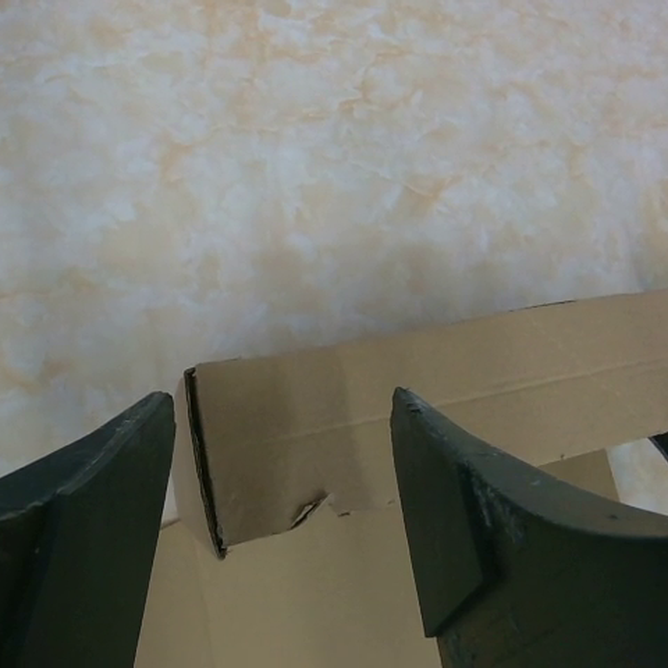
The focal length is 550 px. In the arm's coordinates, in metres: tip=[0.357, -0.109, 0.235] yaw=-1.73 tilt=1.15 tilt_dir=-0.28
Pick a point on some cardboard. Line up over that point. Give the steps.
Cardboard: at (558, 382)
Spot straight below the gripper: (256, 418)
Gap right in the image ≈ 0.120 m
Gap up in the image ≈ 0.016 m
Image right, in the arm's axes = (cos(yaw), sin(yaw)) = (cos(-1.73), sin(-1.73)) = (-0.159, -0.987)
Image up, in the arm's axes = (-sin(yaw), cos(yaw)) = (0.987, -0.159)
Move = gap right * image right + gap up * image up = 0.120 * (-0.159, -0.987) + 0.016 * (0.987, -0.159) = (-0.003, -0.121) m
Target = tip + move = (0.357, -0.109) + (-0.003, -0.121) = (0.354, -0.230) m
Distance to move = sqrt((-0.003)^2 + (-0.121)^2) = 0.121 m
Lined up before moving (within 0.02 m)? 0.121 >= 0.02, so no
